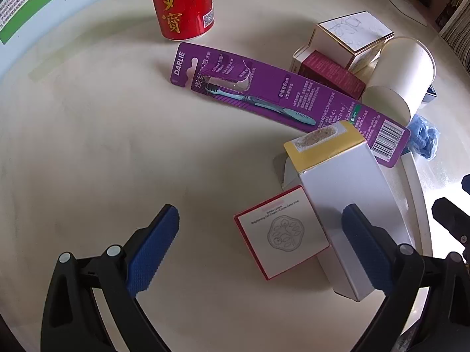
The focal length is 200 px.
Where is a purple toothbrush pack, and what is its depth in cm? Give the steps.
Location: (276, 96)
Edge pixels: (281, 123), (300, 75)
Apparent size = sqrt((300 - 281)**2 + (123 - 75)**2) = 52 px
True size ~ 4.4 cm
Distance = focal length * true size / apparent size = 200 * 4.4 / 52 = 16.9 cm
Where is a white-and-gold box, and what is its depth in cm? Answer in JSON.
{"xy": [356, 35], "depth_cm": 16.1}
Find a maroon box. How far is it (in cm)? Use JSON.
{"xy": [332, 74], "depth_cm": 16.2}
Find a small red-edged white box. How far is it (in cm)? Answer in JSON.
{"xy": [281, 233], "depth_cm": 10.1}
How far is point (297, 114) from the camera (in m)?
0.17
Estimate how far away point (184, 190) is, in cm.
14.6
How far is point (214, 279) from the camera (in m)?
0.13
